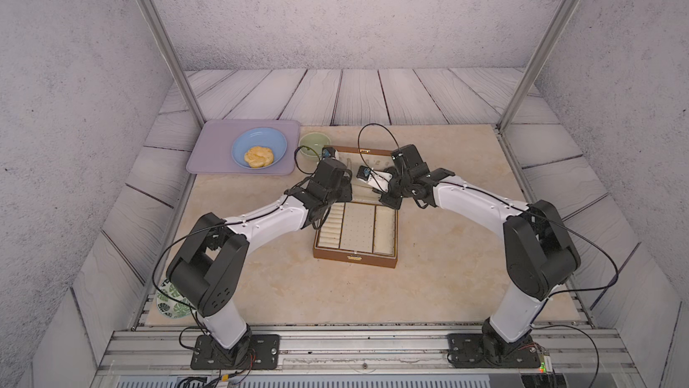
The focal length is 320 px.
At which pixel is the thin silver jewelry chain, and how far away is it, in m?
(272, 257), 0.903 m
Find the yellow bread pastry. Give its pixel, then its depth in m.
(257, 156), 1.096 m
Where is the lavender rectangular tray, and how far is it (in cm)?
(219, 135), 120.8 cm
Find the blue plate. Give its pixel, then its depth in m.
(256, 136), 1.190 m
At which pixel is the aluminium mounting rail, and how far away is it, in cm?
(405, 350), 75.8 cm
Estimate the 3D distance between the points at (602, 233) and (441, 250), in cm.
40.3
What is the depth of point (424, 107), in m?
1.208
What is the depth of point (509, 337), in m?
0.618
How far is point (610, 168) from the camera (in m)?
0.786
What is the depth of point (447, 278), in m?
0.863
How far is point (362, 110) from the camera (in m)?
1.216
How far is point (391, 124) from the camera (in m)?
1.264
